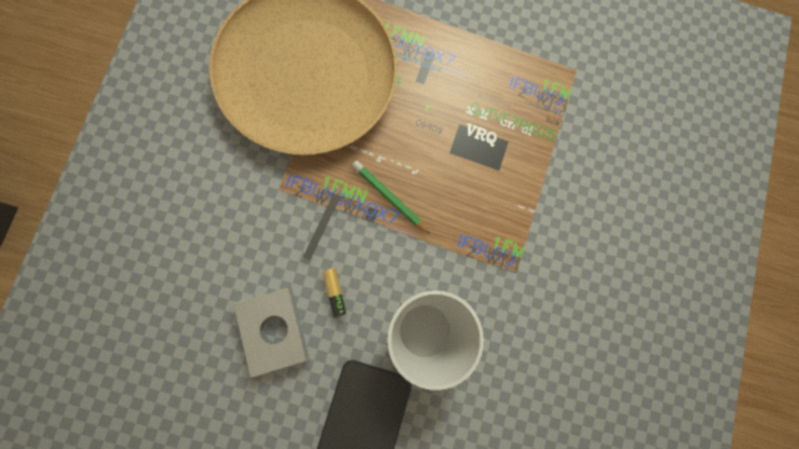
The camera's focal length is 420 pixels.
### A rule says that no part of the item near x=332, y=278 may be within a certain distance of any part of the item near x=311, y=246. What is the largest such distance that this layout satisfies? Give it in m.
0.019

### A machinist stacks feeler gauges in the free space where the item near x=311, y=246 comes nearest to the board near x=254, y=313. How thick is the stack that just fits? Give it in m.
0.034

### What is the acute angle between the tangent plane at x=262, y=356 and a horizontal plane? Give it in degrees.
0

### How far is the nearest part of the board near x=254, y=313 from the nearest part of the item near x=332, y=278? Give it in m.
0.035

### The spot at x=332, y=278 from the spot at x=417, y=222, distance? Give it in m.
0.109

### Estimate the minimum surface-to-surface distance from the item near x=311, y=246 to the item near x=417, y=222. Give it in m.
0.032

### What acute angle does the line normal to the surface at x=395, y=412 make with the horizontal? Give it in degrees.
89

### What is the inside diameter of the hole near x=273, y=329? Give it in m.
0.028

